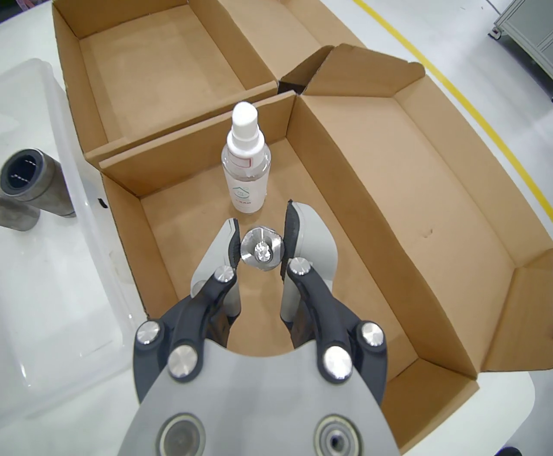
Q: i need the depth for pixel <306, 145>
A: 24.6 cm.
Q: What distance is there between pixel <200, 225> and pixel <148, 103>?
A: They're about 19.5 cm apart.
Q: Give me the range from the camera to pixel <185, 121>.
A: I'd say 20.2 cm.
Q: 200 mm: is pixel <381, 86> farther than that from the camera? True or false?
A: true
